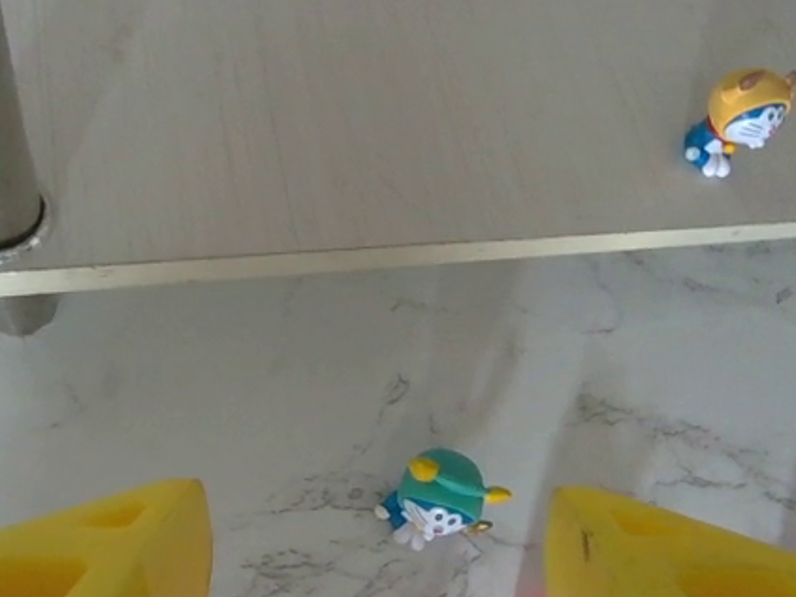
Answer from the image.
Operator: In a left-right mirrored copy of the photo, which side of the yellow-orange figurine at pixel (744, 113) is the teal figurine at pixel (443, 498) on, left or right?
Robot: right
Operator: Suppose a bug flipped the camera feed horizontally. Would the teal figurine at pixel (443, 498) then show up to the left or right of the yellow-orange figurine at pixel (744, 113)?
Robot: right
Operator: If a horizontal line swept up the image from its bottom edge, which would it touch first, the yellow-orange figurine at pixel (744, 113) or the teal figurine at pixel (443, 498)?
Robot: the teal figurine
